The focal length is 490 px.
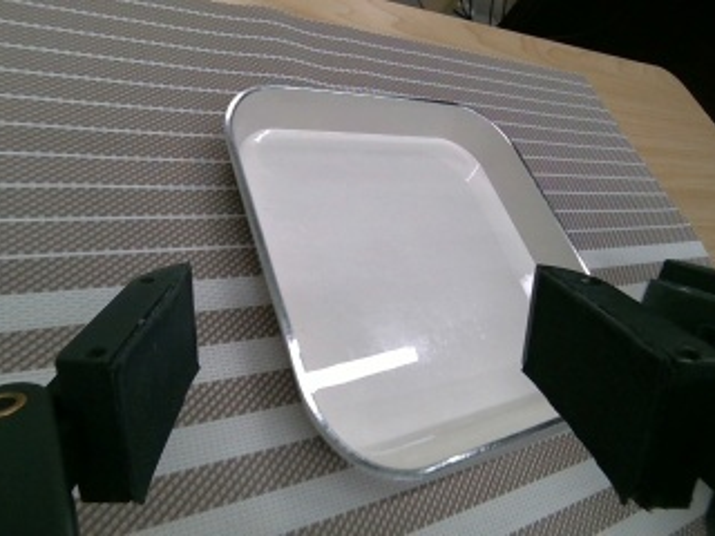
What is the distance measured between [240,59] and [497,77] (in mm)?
184

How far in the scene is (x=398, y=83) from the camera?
0.273 m

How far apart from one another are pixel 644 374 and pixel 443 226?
165mm

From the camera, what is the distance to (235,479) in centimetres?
13.4

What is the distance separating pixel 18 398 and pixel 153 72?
6.71 inches

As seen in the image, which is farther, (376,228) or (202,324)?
(376,228)

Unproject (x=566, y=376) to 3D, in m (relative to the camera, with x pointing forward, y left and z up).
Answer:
(0.086, -0.036, -0.019)

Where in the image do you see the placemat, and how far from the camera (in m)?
(14,168), 0.146 m

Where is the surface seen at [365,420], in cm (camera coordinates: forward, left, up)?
(16.3, -0.2, -5.1)

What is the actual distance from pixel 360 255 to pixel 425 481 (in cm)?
8.6

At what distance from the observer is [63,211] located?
0.147m

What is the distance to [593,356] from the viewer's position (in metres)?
0.080

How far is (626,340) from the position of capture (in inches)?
2.88

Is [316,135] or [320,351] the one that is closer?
[320,351]

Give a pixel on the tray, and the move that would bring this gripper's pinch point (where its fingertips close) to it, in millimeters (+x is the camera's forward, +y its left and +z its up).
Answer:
(380, 244), offset (94, -8, 16)

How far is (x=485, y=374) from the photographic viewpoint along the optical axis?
0.200 meters

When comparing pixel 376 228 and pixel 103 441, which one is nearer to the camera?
pixel 103 441

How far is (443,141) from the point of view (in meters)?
0.258

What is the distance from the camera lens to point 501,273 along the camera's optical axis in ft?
0.773
